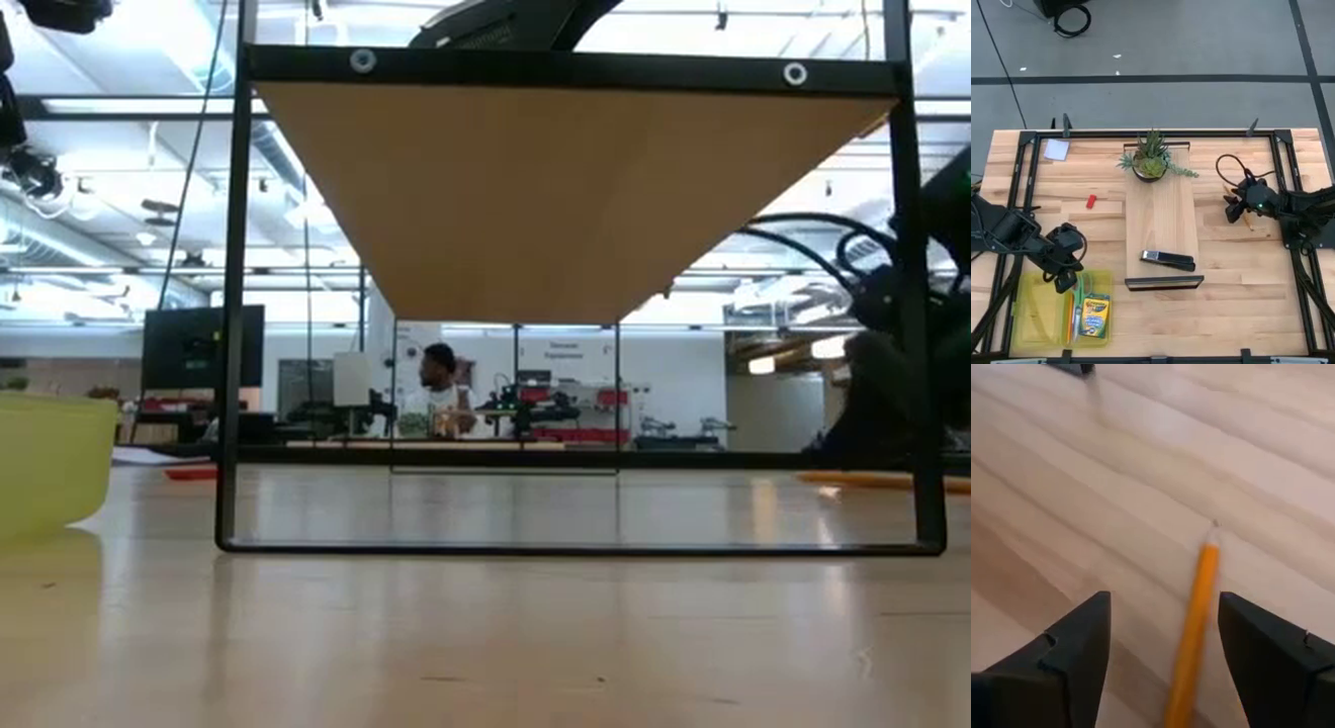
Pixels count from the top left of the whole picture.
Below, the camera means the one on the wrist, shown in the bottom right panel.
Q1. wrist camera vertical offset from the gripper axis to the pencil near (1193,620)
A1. 11 millimeters down.

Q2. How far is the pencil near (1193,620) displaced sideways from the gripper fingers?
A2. 10 millimeters to the right.

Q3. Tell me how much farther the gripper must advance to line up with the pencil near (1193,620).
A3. 8 millimeters.

